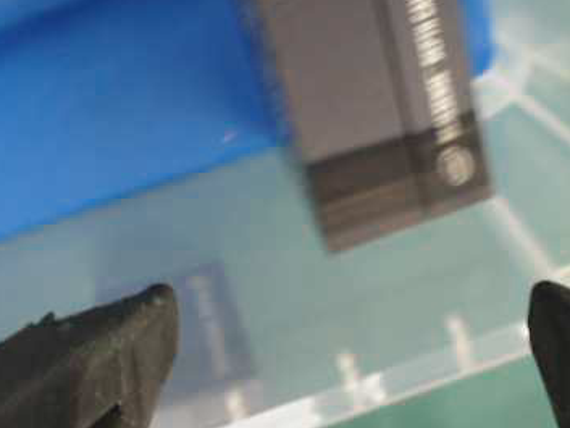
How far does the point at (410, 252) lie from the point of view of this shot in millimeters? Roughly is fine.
299 mm
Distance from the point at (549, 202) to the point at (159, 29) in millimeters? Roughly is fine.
143 mm
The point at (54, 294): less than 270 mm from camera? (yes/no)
no
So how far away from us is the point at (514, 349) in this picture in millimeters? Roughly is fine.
261 mm
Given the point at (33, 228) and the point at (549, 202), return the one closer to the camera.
the point at (549, 202)
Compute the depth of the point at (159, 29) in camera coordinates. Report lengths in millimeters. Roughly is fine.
351 mm
